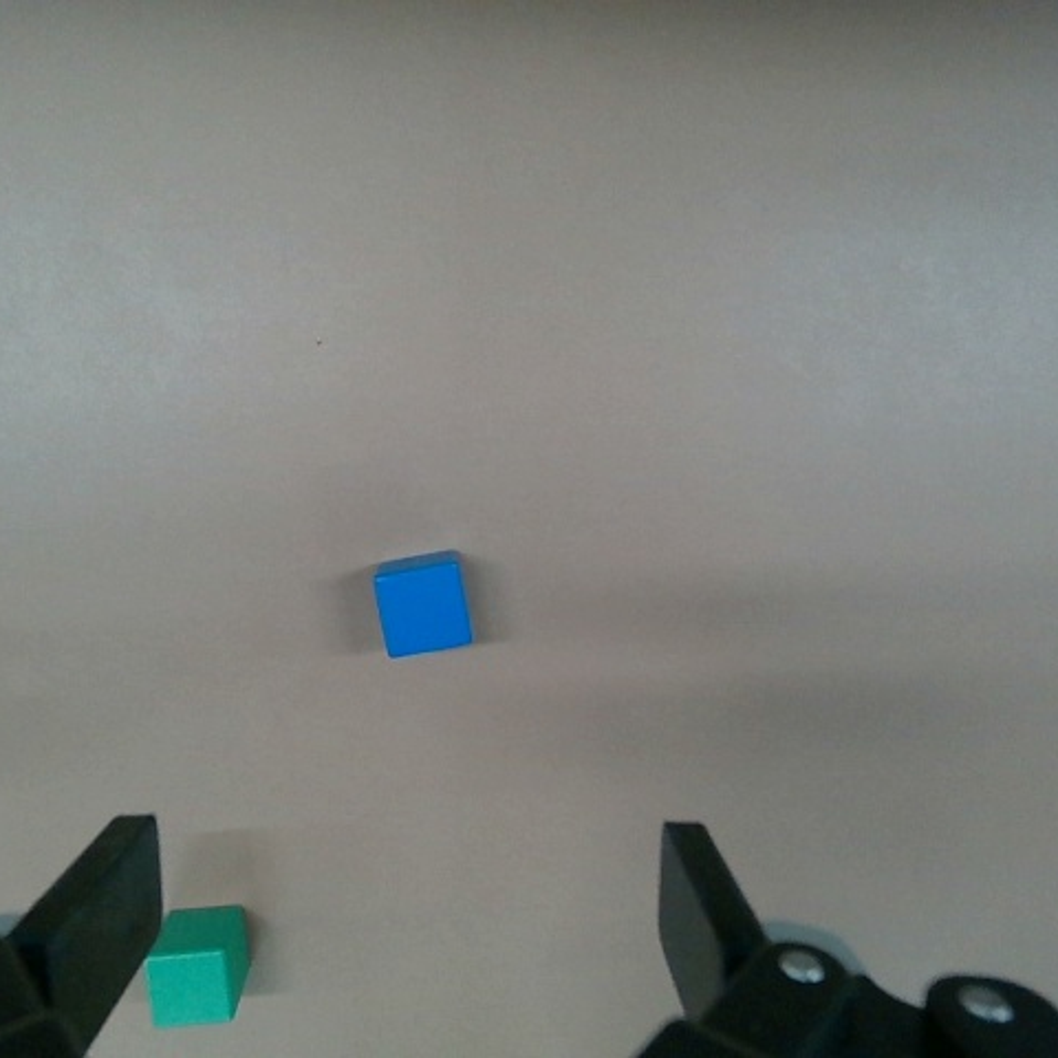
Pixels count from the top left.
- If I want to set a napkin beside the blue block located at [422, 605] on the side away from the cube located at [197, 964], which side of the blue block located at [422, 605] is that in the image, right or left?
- right
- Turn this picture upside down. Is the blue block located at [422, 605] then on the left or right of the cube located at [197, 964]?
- left
